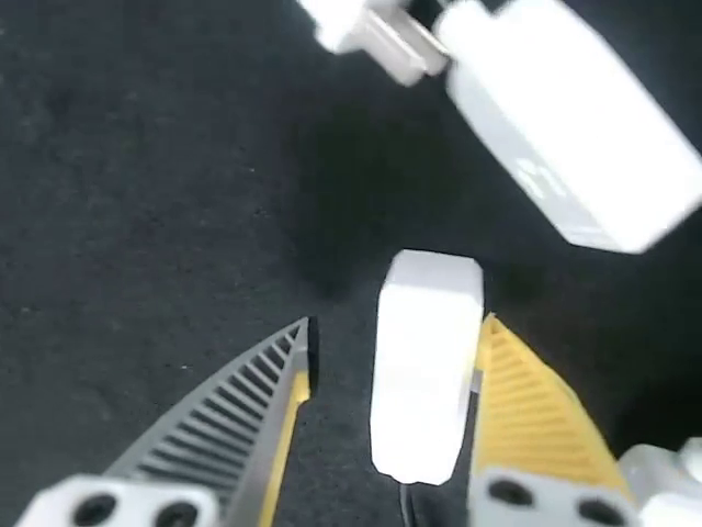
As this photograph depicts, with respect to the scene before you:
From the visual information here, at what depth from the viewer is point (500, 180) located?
0.400 ft

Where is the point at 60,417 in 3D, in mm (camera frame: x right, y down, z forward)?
(-85, 49, 154)

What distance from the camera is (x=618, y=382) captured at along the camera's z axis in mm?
133

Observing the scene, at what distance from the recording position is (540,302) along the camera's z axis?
0.424ft

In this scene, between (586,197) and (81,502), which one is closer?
(81,502)

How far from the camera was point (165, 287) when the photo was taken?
0.138 metres

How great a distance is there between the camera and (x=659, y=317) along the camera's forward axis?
5.02 inches

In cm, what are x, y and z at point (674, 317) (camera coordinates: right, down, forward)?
(8.5, 1.5, 12.7)

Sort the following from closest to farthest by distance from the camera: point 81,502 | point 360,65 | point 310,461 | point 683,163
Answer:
point 81,502 → point 683,163 → point 360,65 → point 310,461

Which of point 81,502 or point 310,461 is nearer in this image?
point 81,502

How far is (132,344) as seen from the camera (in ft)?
0.473

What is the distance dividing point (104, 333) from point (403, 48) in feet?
0.365

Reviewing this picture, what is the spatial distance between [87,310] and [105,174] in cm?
4.0

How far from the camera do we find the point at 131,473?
0.079 metres

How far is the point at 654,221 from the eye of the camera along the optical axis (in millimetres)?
92

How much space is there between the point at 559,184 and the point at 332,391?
0.082 metres

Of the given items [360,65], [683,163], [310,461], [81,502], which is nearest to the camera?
[81,502]

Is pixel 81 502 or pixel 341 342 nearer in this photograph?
pixel 81 502

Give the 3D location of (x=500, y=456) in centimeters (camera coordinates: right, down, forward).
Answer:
(2.7, 3.4, 8.5)

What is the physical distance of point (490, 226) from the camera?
12.5 cm

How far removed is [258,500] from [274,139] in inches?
3.17

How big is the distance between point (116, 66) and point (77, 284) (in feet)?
0.198

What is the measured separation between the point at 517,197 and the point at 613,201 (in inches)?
1.24
